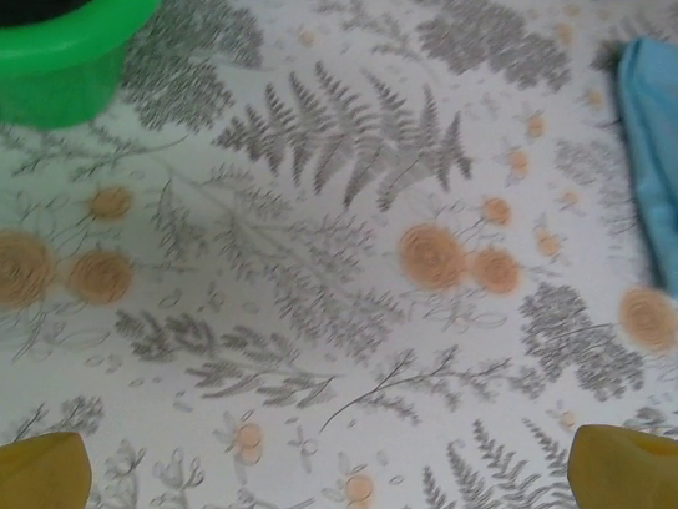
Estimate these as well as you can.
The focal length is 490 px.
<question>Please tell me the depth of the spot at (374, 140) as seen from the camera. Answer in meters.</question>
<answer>I'd say 0.299 m.</answer>
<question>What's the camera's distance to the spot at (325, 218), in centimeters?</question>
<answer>Maybe 27.1 cm.</answer>
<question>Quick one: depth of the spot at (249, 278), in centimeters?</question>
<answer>Looks like 24.8 cm.</answer>
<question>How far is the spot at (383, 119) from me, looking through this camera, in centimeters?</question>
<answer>Around 30.6 cm.</answer>
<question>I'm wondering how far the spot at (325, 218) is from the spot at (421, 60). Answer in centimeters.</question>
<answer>~14.0 cm</answer>
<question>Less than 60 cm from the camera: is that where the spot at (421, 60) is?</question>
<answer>yes</answer>
